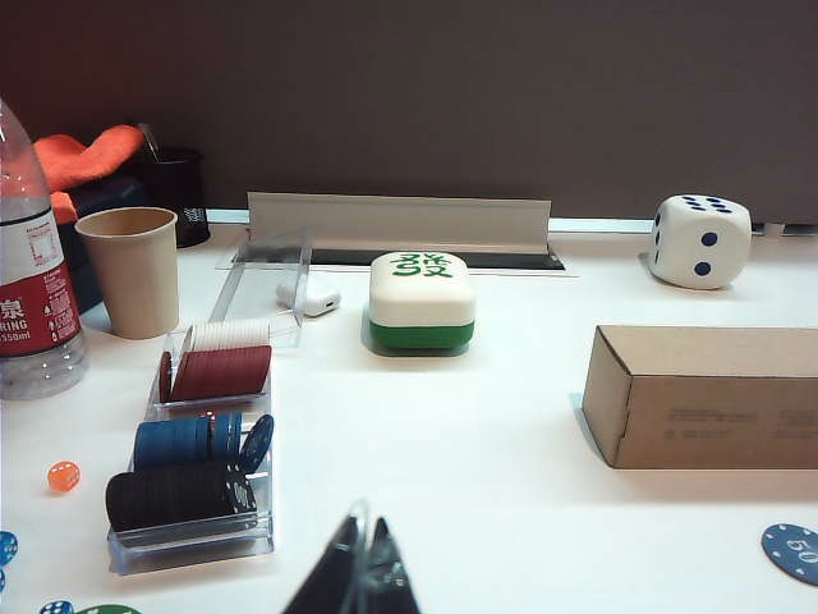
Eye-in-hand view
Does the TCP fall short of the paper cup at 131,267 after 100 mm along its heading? Yes
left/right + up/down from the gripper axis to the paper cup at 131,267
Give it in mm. Left 216 mm and down 110 mm
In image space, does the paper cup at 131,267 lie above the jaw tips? Yes
